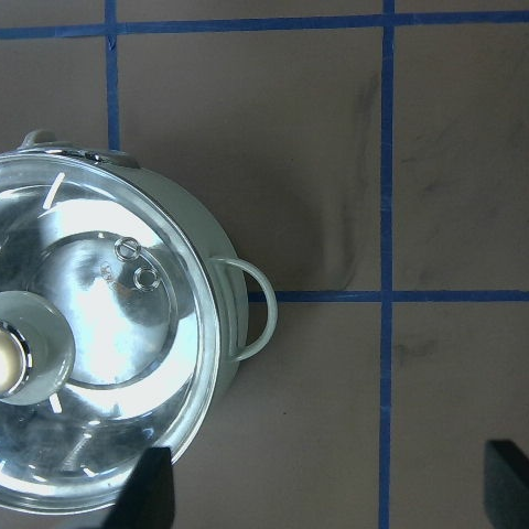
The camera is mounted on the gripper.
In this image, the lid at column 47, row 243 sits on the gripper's left.
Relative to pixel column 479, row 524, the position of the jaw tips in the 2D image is higher.
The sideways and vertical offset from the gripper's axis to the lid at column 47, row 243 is 7.6 in left and 2.1 in up.
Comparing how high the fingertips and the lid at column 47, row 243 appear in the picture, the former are lower.
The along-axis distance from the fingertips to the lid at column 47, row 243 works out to 9.1 in.
